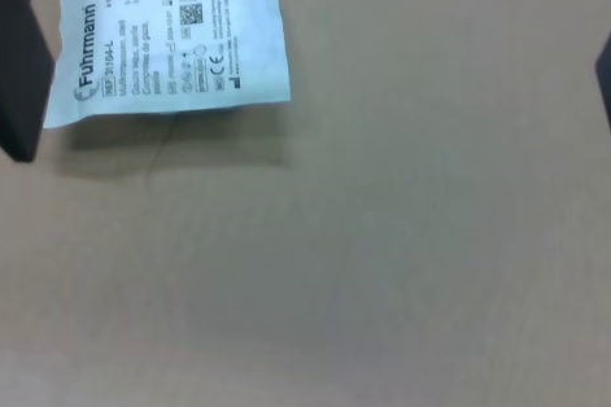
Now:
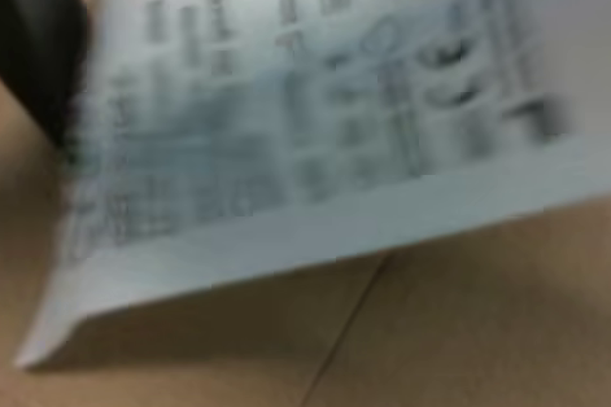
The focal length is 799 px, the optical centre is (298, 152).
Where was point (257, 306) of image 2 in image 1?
[139, 124]
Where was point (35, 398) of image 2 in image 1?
[70, 160]
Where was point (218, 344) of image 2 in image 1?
[127, 137]
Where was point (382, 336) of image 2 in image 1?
[182, 128]
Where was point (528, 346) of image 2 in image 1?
[231, 125]
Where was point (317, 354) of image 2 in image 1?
[161, 136]
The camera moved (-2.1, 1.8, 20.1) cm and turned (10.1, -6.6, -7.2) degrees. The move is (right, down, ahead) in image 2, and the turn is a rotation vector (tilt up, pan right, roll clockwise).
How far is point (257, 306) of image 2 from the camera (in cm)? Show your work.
Match in image 1: (139, 124)
Lens distortion: small
Corrected for the turn = (139, 124) rotated by (-10.1, 6.6, 7.2) degrees = (228, 251)
Disparity in y = 251 - 306 = -55 px
Pixels from centre = 251 - 152 = 99 px
Depth = (focal length * move down - pixels from centre * move ahead) / disparity = (799 * 1.8 - 99 * 20.1) / (-55) = (1438.2 - 1989.9) / (-55) = -551.7 / (-55) = 10.0 cm
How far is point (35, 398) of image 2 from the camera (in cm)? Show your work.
Match in image 1: (70, 160)
Lens distortion: small
Corrected for the turn = (70, 160) rotated by (-10.1, 6.6, 7.2) degrees = (156, 277)
Disparity in x = 156 - 35 = 121 px
Pixels from centre = 156 - 298 = -142 px
Depth = (focal length * move right - pixels from centre * move ahead) / disparity = (799 * (-2.1) - (-142) * 20.1) / 121 = (-1677.9 - (-2854.2)) / 121 = 1176.3 / 121 = 9.7 cm
